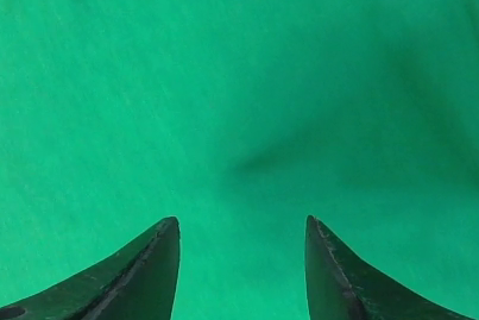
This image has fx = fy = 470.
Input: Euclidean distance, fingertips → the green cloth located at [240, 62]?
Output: Measured at the fingertips, my distance to the green cloth is 5.6 centimetres.
